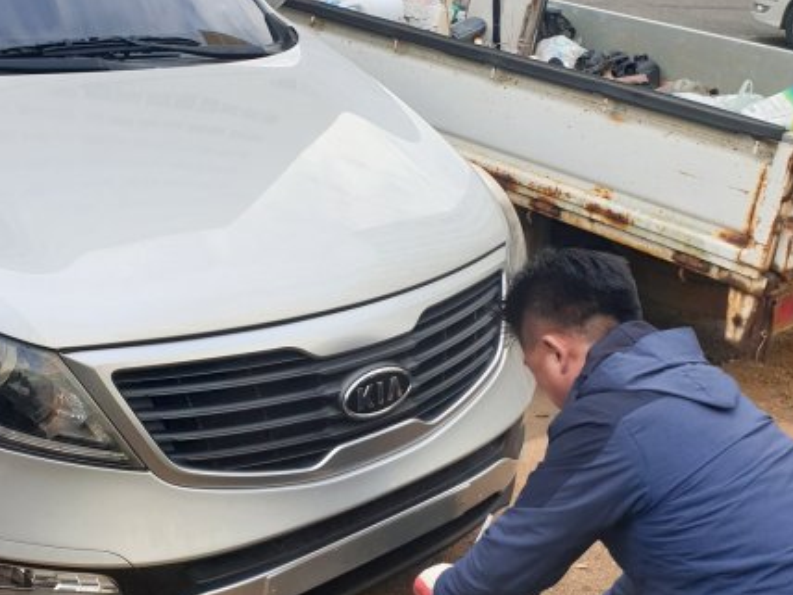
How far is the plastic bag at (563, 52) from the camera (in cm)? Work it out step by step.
Endpoints: (537, 43), (581, 56)
True span ≈ 24.9 cm
Span in pixels = √((581 - 537)² + (56 - 43)²) = 46 px
Focal length ≈ 1140 px
Distance = focal length · true span / span in pixels = 1140 · 24.9 / 46 = 617.1 cm
